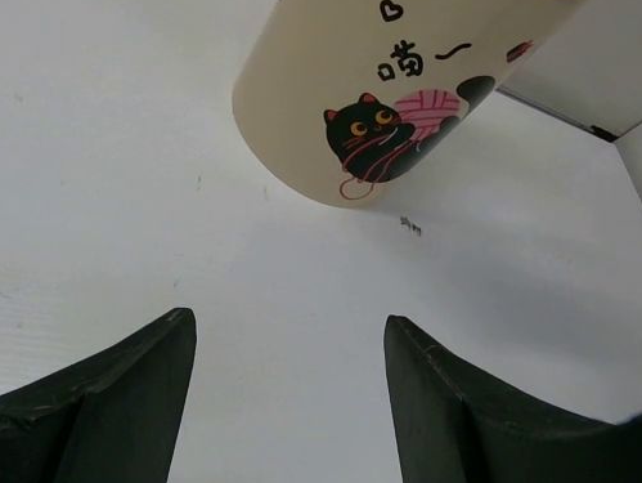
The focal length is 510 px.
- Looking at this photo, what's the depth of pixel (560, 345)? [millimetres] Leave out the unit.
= 586
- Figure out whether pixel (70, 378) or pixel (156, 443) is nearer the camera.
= pixel (70, 378)
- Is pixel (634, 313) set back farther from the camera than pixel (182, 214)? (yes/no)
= Yes
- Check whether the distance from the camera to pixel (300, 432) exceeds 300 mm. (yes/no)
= Yes
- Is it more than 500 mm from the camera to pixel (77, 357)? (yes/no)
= No
